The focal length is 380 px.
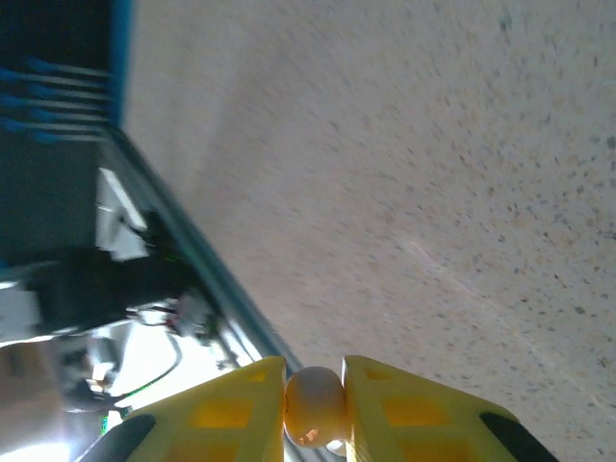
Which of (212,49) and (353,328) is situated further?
(212,49)

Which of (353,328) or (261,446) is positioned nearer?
(261,446)

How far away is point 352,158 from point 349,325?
0.397 feet

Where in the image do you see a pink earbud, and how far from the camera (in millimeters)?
[315,405], 83 millimeters

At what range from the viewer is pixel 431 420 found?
0.226ft

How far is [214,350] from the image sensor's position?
446 millimetres

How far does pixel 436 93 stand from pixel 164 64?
1.155ft

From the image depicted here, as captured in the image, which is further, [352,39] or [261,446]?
[352,39]

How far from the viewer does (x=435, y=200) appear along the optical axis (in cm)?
21.4

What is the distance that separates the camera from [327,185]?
0.896ft

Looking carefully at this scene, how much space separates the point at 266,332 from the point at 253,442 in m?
0.313

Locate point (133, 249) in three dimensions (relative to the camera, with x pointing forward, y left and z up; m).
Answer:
(0.560, 0.263, -0.022)

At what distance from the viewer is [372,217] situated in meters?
0.249

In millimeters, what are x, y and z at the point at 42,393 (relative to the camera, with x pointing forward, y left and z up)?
(1612, 1153, -685)

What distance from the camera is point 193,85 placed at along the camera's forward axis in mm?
392

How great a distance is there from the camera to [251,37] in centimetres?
31.1

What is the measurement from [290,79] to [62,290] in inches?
12.00

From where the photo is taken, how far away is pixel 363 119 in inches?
9.52
